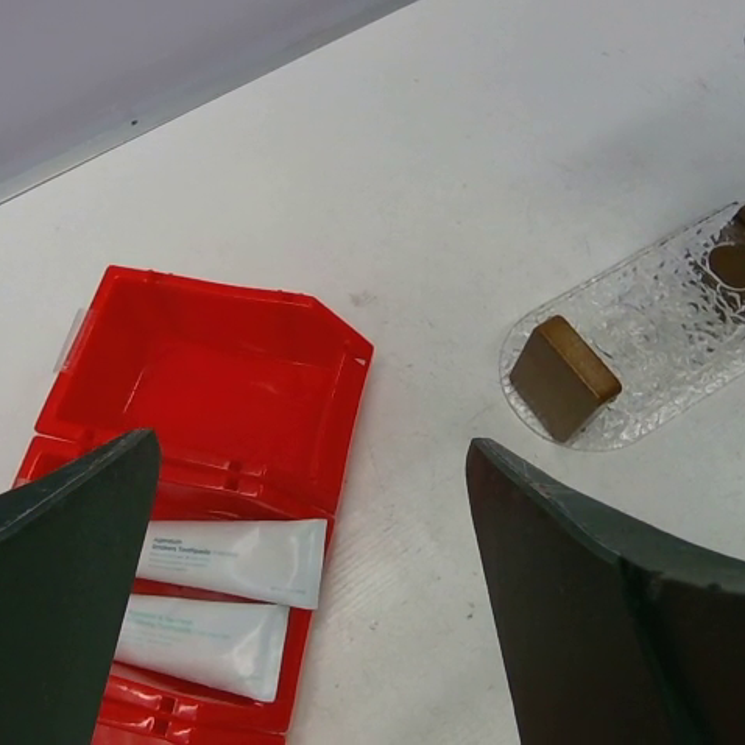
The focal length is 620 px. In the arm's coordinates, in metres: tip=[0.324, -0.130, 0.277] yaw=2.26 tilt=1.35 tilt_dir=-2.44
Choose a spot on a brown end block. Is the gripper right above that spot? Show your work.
Brown end block: at (560, 377)
Going straight down, the gripper lands at: (342, 591)
Gap right in the picture ≈ 0.132 m
Gap up in the picture ≈ 0.114 m
Picture right, in the arm's axes = (cos(yaw), sin(yaw)) = (cos(2.26), sin(2.26)) = (-0.636, 0.772)
Picture up, in the arm's axes = (-sin(yaw), cos(yaw)) = (-0.772, -0.636)
Move = gap right × picture right + gap up × picture up = 0.132 × (-0.636, 0.772) + 0.114 × (-0.772, -0.636) = (-0.172, 0.029) m
Goal = tip + move = (0.324, -0.130) + (-0.172, 0.029) = (0.152, -0.101) m
Length of the move = √((-0.172)² + 0.029²) = 0.174 m
Lined up (within 0.02 m)? 0.174 ≥ 0.02, so no
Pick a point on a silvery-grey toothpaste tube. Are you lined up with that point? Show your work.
Silvery-grey toothpaste tube: at (268, 561)
Going straight down, the gripper lands at: (342, 591)
Gap right in the picture ≈ -0.039 m
Gap up in the picture ≈ 0.009 m
Picture right, in the arm's axes = (cos(yaw), sin(yaw)) = (cos(2.26), sin(2.26)) = (-0.636, 0.772)
Picture up, in the arm's axes = (-sin(yaw), cos(yaw)) = (-0.772, -0.636)
Move = gap right × picture right + gap up × picture up = -0.039 × (-0.636, 0.772) + 0.009 × (-0.772, -0.636) = (0.018, -0.036) m
Goal = tip + move = (0.324, -0.130) + (0.018, -0.036) = (0.342, -0.166) m
Length of the move = √(0.018² + (-0.036)²) = 0.040 m
Lined up (within 0.02 m)? 0.040 ≥ 0.02, so no
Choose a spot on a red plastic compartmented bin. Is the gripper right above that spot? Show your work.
Red plastic compartmented bin: at (245, 377)
Going straight down, the gripper lands at: (342, 591)
Gap right in the picture ≈ -0.071 m
Gap up in the picture ≈ 0.145 m
Picture right, in the arm's axes = (cos(yaw), sin(yaw)) = (cos(2.26), sin(2.26)) = (-0.636, 0.772)
Picture up, in the arm's axes = (-sin(yaw), cos(yaw)) = (-0.772, -0.636)
Move = gap right × picture right + gap up × picture up = -0.071 × (-0.636, 0.772) + 0.145 × (-0.772, -0.636) = (-0.067, -0.147) m
Goal = tip + move = (0.324, -0.130) + (-0.067, -0.147) = (0.257, -0.277) m
Length of the move = √((-0.067)² + (-0.147)²) = 0.162 m
Lined up (within 0.02 m)? 0.162 ≥ 0.02, so no
